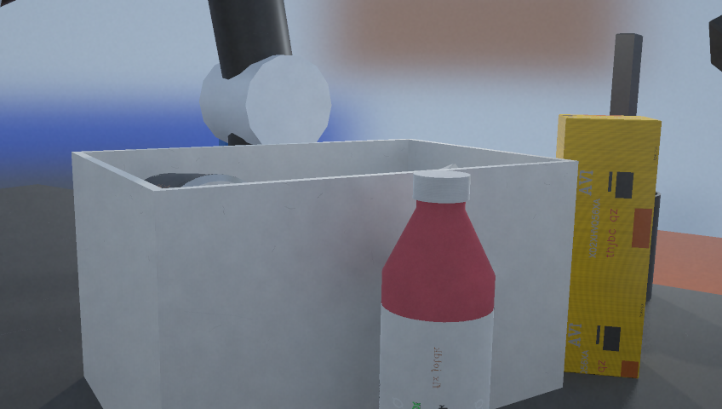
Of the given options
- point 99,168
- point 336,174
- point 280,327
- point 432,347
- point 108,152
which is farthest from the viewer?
point 336,174

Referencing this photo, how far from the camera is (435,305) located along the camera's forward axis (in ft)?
1.158

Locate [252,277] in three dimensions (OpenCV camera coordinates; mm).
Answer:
(-58, 39, 374)

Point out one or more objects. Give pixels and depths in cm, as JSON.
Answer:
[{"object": "box", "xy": [610, 239], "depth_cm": 53.1}, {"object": "bottle", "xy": [437, 304], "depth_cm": 35.3}]

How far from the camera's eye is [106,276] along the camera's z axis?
441 millimetres

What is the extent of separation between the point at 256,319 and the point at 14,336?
340mm

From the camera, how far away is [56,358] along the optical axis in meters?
0.566

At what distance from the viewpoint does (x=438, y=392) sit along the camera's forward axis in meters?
0.361

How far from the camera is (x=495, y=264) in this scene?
1.541 feet

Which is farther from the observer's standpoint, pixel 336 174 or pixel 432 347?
pixel 336 174

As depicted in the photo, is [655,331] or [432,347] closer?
[432,347]

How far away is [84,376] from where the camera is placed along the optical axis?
531mm

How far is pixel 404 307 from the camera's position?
0.360 metres

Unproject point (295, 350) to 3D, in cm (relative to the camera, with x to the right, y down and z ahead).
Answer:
(-3.7, 8.2, 39.5)

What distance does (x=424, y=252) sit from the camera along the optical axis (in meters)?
0.358

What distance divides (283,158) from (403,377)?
271 millimetres

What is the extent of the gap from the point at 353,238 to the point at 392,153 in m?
0.254

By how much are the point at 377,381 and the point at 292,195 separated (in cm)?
13.3
